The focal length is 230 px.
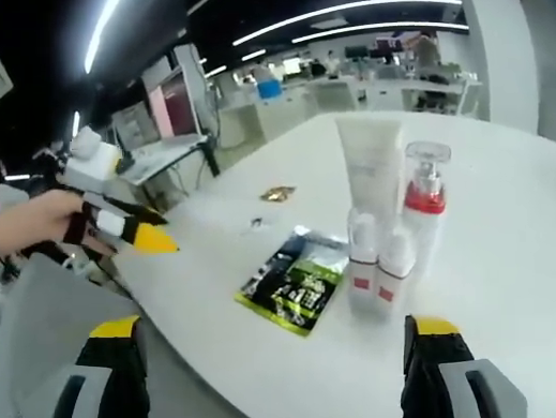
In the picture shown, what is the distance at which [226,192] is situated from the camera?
587 millimetres

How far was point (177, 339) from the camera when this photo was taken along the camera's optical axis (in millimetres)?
244

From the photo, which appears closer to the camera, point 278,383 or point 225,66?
point 278,383

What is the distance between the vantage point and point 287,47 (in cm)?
406.7

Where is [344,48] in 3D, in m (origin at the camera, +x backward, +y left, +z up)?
(-3.780, -1.408, 3.403)

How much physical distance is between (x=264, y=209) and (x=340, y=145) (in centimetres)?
36.3

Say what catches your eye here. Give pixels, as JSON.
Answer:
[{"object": "counter", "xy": [535, 272]}]

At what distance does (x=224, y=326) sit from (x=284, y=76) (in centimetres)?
517.7

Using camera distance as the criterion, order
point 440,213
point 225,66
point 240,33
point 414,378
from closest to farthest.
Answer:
point 414,378, point 440,213, point 240,33, point 225,66

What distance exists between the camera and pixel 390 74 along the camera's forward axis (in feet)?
10.34

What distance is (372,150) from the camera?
17.9cm

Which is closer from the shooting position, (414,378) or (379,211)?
(414,378)

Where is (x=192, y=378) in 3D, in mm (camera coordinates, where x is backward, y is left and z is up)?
(-194, 98, -195)

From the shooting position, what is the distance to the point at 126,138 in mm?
3880

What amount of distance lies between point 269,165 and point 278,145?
19.9 centimetres

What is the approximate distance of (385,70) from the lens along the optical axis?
3.18 meters

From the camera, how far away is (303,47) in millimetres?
4020

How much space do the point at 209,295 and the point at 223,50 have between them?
5.39 metres
